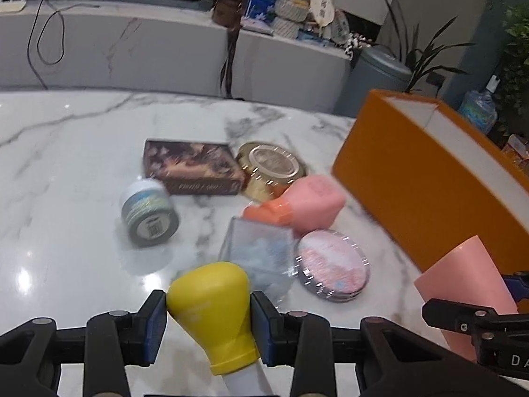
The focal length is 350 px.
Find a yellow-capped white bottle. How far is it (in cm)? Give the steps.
Pixel: (213, 316)
Edges: (185, 331), (249, 307)
Span in the image = sqrt((249 - 185)^2 + (331 - 307)^2) = 68 px
True span ≈ 2.8 cm
Depth = focal length * true span / span in the image = 350 * 2.8 / 68 = 14.4 cm
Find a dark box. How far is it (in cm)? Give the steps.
Pixel: (194, 168)
Edges: (142, 165), (243, 171)
Span in the image = sqrt((243 - 142)^2 + (171 - 165)^2) = 101 px
True span ≈ 9.3 cm
Depth = focal length * true span / span in the image = 350 * 9.3 / 101 = 32.2 cm
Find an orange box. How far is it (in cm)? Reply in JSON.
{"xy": [446, 184], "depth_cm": 28.0}
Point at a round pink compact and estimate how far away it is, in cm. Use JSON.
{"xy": [333, 271], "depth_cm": 27.6}
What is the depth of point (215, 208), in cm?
31.8
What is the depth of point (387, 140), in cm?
33.0
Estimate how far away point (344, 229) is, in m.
0.34
